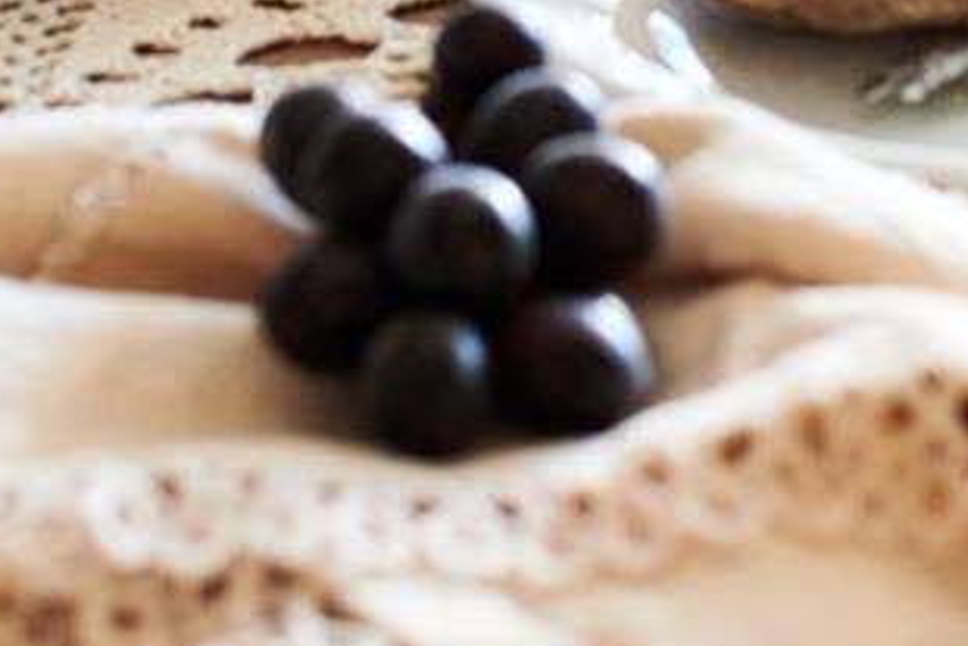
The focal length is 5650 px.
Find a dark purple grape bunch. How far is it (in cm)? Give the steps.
Location: (466, 248)
Endpoints: (441, 29), (529, 432)
Span in the image = √((529 - 441)² + (432 - 29)²) = 412 px
Real span ≈ 6.8 cm
Distance = focal length × real span / span in the image = 5650 × 6.8 / 412 = 93.3 cm
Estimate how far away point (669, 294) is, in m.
0.956
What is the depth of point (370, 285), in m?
0.929
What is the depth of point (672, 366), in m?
0.936
